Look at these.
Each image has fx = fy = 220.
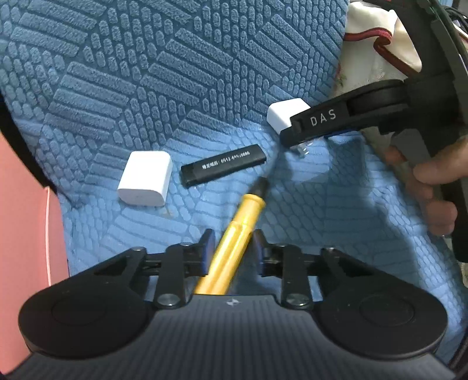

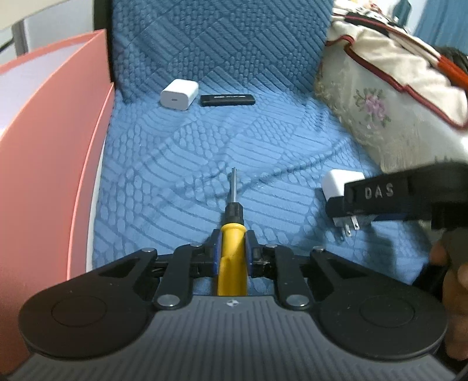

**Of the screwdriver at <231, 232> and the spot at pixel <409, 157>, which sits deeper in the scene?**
the spot at pixel <409, 157>

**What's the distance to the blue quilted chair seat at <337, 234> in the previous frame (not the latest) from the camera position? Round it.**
around 18cm

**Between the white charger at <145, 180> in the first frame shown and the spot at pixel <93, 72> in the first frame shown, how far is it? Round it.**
around 10cm

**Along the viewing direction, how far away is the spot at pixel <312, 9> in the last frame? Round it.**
around 26cm

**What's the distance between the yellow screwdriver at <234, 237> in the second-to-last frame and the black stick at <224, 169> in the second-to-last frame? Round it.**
around 8cm

